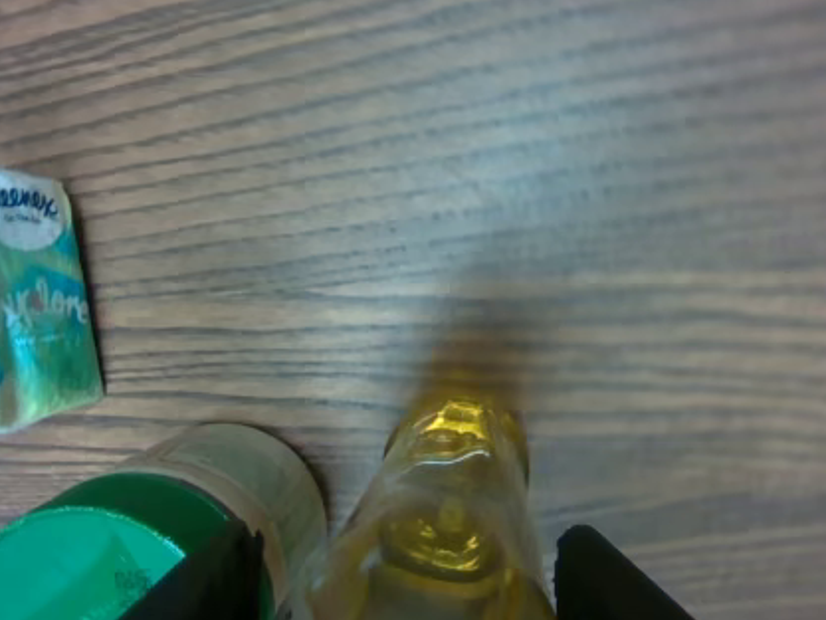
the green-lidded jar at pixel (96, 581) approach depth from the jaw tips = 1.0 in.
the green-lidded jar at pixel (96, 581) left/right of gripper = Left.
